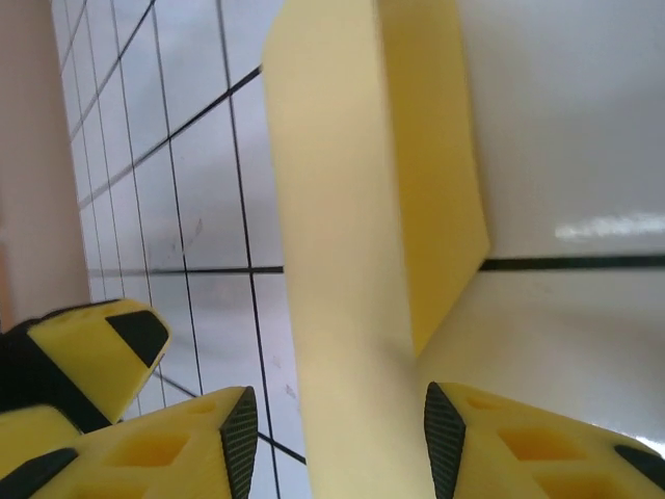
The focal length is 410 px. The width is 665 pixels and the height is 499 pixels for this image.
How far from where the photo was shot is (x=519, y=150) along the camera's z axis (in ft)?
0.366

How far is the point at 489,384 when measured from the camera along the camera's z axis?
0.414 ft

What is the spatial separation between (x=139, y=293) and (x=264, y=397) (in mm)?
239

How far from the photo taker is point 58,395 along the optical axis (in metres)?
0.185

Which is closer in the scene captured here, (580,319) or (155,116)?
(580,319)

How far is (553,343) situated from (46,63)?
0.791 meters

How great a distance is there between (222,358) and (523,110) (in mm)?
235

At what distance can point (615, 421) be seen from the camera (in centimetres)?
10.1

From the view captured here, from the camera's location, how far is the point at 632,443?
0.206ft

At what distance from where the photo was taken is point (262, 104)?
0.672 ft

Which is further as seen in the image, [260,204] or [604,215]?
[260,204]

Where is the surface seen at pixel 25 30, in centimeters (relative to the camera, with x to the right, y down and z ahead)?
(-46.7, -34.0, 62.0)

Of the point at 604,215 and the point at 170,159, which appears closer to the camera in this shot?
the point at 604,215

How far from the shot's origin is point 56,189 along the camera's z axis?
2.058 feet

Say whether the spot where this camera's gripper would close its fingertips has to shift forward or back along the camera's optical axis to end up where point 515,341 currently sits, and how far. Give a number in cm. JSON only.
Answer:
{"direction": "forward", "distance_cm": 2.5}

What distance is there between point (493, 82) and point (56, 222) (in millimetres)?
693

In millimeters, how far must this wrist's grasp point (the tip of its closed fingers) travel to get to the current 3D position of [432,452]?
22

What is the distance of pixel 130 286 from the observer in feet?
1.440

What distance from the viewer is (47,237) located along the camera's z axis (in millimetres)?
617

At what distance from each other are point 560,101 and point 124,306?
0.183 m

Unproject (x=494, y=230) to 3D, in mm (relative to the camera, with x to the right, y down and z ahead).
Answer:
(47, -7, 120)

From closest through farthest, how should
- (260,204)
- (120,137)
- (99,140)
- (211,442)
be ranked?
(211,442) → (260,204) → (120,137) → (99,140)

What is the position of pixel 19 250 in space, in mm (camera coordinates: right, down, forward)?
(-461, -6, 599)

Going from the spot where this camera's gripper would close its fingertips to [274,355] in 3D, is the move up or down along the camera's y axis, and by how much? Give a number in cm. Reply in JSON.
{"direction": "down", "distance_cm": 2.0}

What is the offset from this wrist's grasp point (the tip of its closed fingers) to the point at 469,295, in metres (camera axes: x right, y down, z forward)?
(0.041, -0.021, 0.035)

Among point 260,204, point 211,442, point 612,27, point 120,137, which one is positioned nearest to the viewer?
point 211,442

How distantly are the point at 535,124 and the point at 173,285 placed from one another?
0.297 m
